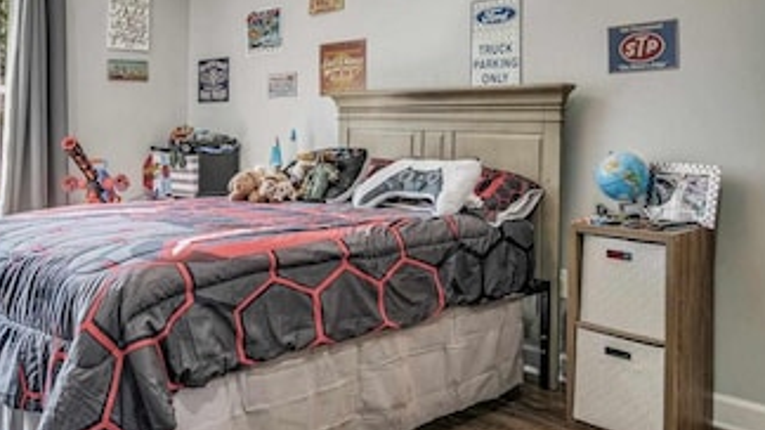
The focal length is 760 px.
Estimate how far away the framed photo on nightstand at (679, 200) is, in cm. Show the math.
Edge pixels: (649, 195), (720, 195)
Real size ~ 26.6 cm
Size in the image = 720 - 649 = 71 px
Distance from the camera = focal length * real size / size in the image = 760 * 26.6 / 71 = 284.7 cm
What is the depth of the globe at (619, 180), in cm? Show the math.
Edge pixels: (594, 177), (651, 177)
Real size ~ 21.4 cm
Size in the image = 651 - 594 = 57 px
Distance from the camera = focal length * real size / size in the image = 760 * 21.4 / 57 = 285.3 cm
